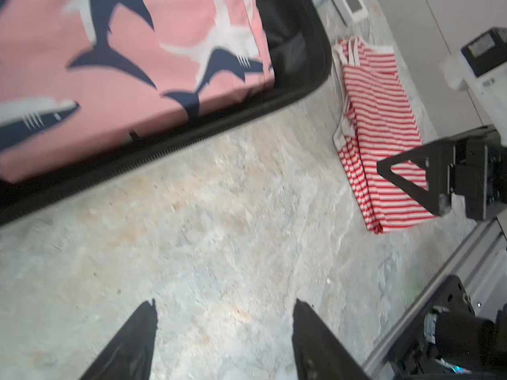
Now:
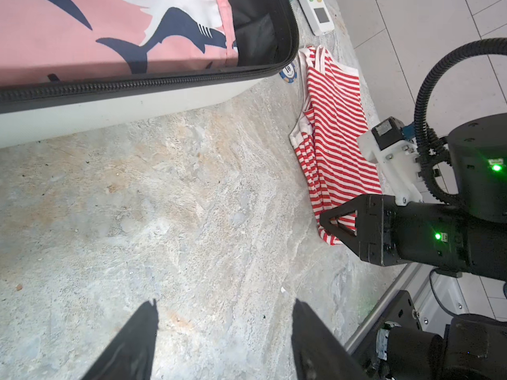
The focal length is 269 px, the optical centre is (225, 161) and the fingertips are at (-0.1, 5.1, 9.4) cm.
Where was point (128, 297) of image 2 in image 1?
[197, 295]
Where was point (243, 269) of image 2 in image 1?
[290, 264]
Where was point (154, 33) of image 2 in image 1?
[203, 76]
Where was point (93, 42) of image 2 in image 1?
[158, 97]
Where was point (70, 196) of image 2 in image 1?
[145, 216]
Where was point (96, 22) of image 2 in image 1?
[158, 79]
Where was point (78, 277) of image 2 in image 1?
[158, 281]
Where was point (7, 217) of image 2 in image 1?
[104, 238]
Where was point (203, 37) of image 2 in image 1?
[243, 68]
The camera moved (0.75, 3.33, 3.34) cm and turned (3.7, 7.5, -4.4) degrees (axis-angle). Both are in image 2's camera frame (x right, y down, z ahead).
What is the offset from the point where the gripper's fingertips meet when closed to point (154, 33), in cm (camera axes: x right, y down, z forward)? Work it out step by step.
In image 1: (203, 76)
Lens distortion: small
Without the rotation = (203, 76) rotated by (-3.7, -7.5, 4.4) degrees = (174, 91)
Shift in y = 91 - 33 = 58 px
Pixels from centre = 91 - 161 = -70 px
Depth = (focal length * move down - pixels from centre * move ahead) / shift = (269 * 3.33 - (-70) * 3.34) / 58 = (895.77 - (-233.8)) / 58 = 1129.57 / 58 = 19.5 cm
Right of the camera ≈ -5.2 cm
Down from the camera ≈ -8.7 cm
Offset = (right, down, depth) - fingertips = (-5.2, -8.7, 19.5) - (-0.1, 5.1, 9.4) = (-5.1, -13.8, 10.1) cm
Would closing now pinch that exact spot? no
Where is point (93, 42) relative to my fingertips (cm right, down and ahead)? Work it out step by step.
In image 1: (158, 97)
Lens distortion: small
Without the rotation = (158, 97) rotated by (-3.7, -7.5, 4.4) degrees = (125, 106)
Shift in y = 106 - 42 = 64 px
Pixels from centre = 106 - 161 = -55 px
Depth = (focal length * move down - pixels from centre * move ahead) / shift = (269 * 3.33 - (-55) * 3.34) / 64 = (895.77 - (-183.7)) / 64 = 1079.47 / 64 = 16.9 cm
Right of the camera ≈ -8.3 cm
Down from the camera ≈ -7.0 cm
Offset = (right, down, depth) - fingertips = (-8.3, -7.0, 16.9) - (-0.1, 5.1, 9.4) = (-8.2, -12.1, 7.5) cm
Would closing now pinch that exact spot? no
